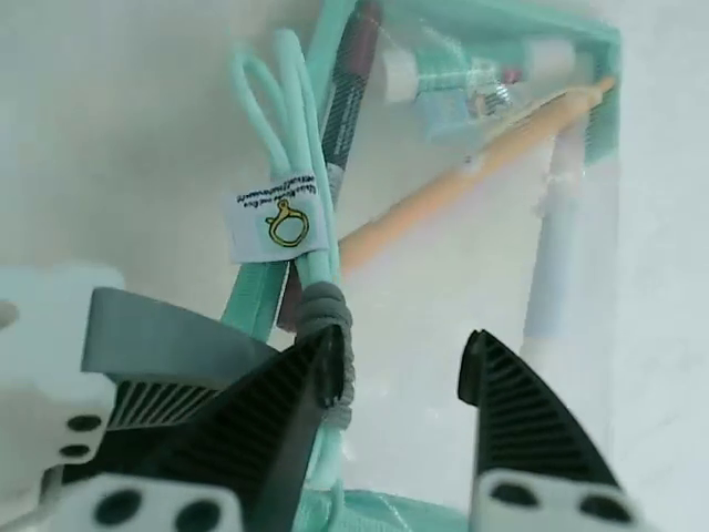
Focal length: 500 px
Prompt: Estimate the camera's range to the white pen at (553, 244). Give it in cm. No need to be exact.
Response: 25 cm

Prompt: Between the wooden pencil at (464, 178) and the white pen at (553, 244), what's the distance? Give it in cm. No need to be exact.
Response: 6 cm

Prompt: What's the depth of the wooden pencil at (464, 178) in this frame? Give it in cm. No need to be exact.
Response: 24 cm

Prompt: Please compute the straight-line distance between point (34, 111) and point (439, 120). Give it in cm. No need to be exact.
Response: 18 cm

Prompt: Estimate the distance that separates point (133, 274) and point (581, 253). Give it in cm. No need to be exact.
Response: 22 cm

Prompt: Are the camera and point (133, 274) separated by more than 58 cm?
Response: no

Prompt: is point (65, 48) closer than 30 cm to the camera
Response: yes

